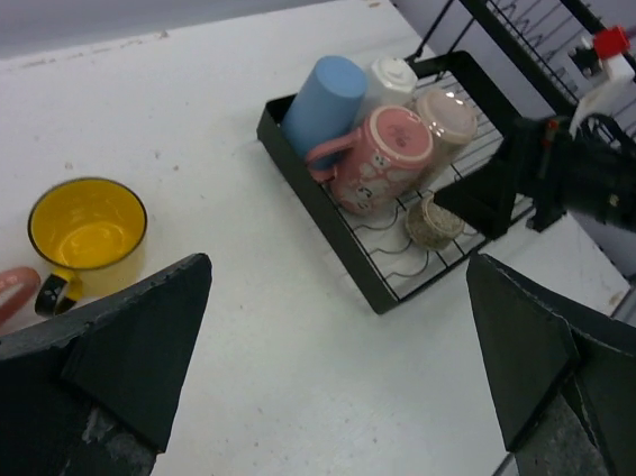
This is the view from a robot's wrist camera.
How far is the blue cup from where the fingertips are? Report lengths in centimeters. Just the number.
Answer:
35.2
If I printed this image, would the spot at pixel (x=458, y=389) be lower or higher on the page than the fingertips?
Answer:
Lower
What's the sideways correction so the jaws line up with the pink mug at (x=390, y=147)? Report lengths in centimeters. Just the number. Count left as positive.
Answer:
-4.3
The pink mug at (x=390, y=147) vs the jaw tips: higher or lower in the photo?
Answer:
Higher
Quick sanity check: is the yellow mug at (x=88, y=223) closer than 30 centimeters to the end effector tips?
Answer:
No
